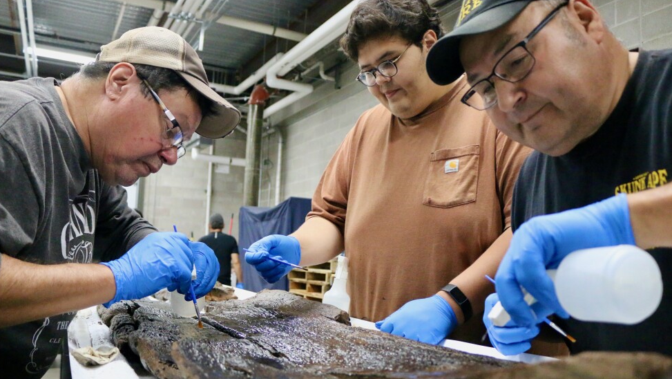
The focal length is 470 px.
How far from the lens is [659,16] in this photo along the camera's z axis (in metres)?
3.56

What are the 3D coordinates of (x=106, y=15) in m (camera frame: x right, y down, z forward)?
(-3.53, -2.67, 7.25)

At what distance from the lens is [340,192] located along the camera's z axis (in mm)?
2375

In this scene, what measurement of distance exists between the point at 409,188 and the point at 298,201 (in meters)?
4.53

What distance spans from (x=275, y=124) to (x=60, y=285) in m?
8.54

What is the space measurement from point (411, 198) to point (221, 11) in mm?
5320

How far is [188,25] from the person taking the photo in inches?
257

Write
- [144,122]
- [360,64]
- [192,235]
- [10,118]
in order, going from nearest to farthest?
1. [10,118]
2. [144,122]
3. [360,64]
4. [192,235]

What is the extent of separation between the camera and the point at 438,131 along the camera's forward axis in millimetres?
2025

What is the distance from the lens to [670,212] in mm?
953

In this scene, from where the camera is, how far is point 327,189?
2430 mm

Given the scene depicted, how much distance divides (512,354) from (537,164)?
2.04ft

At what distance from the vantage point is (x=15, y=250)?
1326mm

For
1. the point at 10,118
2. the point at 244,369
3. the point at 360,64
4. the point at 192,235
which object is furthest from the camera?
the point at 192,235

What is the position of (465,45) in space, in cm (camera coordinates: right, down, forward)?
(36, -40, 130)

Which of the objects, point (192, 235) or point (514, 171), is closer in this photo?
point (514, 171)

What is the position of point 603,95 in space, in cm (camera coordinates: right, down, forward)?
(68, -24, 120)

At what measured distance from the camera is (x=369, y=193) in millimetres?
2111

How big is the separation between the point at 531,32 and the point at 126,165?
1.45 m

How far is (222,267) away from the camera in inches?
269

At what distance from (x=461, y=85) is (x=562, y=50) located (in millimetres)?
960

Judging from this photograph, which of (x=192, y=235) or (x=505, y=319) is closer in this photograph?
(x=505, y=319)

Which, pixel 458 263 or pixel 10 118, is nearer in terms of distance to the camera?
pixel 10 118
